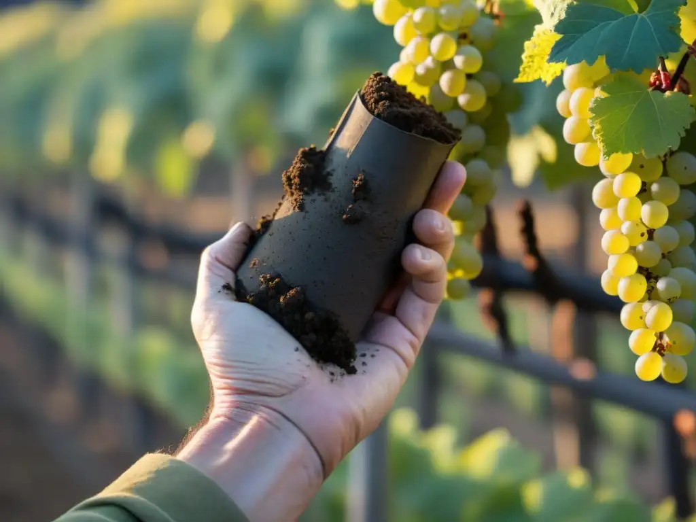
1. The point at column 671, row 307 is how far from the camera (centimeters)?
about 52.2 centimetres
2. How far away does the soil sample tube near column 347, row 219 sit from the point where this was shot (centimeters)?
about 57.5 centimetres
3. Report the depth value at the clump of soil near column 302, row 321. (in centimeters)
about 57.8 centimetres
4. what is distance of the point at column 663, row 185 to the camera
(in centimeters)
about 52.3 centimetres
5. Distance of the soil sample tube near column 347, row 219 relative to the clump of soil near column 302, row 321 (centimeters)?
about 5.4 centimetres
